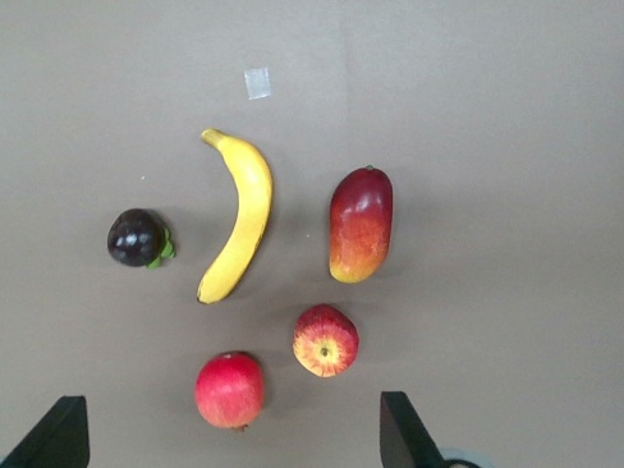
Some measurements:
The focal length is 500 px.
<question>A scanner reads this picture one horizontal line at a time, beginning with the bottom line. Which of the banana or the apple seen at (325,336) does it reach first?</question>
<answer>the apple</answer>
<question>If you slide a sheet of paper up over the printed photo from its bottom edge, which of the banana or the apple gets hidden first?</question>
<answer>the apple</answer>
